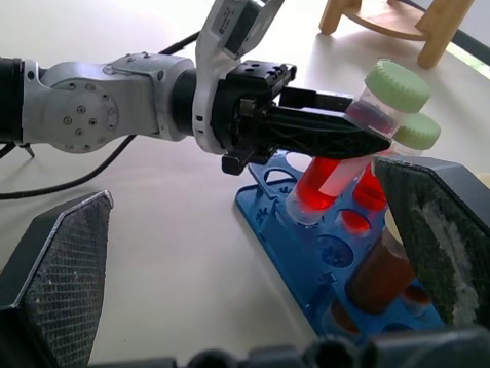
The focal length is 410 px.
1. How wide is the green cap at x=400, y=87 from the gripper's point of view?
To fit around the green cap at x=400, y=87, the fingers should spread 0.034 meters.
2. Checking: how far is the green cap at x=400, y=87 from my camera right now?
Relative to the camera, the green cap at x=400, y=87 sits at a depth of 0.218 meters.
